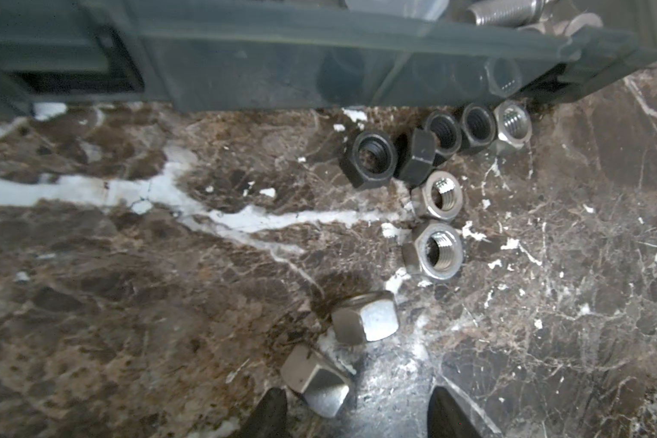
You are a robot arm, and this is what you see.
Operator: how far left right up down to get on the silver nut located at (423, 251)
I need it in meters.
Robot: right 0.030 metres; up 0.030 metres
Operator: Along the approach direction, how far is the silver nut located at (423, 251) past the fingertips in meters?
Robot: 0.045 metres
